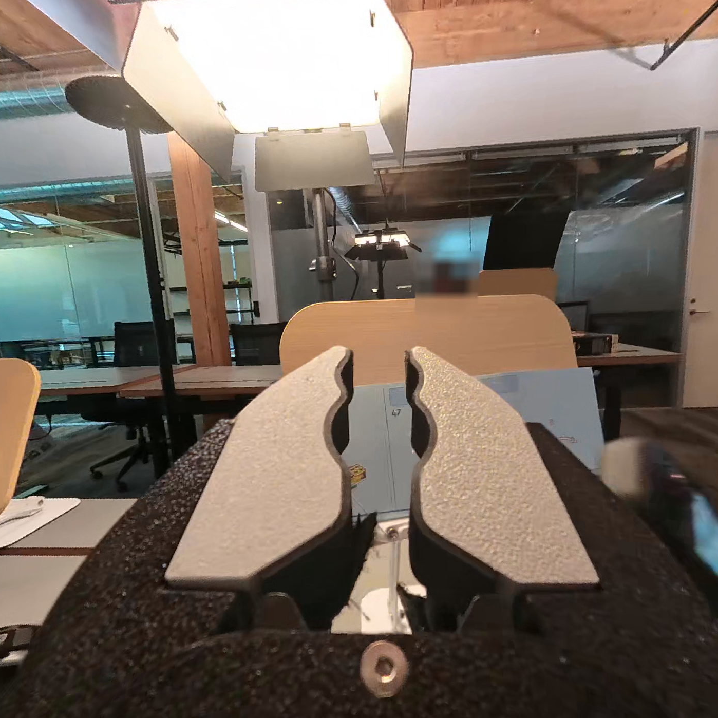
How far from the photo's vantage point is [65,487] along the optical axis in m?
2.81

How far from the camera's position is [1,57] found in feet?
13.32

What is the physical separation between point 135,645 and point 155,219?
15.893 ft

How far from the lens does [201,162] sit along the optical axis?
105.82 inches

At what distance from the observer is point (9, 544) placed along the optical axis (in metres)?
0.62

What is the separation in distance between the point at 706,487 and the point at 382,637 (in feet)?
9.65

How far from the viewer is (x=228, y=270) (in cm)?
439.2

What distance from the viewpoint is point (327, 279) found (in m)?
0.67

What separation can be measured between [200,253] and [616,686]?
2.95 meters

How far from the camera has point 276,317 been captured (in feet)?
13.32

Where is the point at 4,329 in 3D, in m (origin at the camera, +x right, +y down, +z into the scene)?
(-3.677, -0.283, 4.527)

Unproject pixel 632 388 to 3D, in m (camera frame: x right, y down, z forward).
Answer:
(2.606, 0.289, 3.795)

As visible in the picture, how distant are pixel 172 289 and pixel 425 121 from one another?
2.99 meters

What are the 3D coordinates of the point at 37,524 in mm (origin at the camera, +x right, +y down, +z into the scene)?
(-521, 272, 685)

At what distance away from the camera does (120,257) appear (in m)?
4.38

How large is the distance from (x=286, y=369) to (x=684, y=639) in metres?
0.35

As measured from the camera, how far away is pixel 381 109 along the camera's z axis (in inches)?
21.45

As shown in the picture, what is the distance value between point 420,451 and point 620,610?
53mm
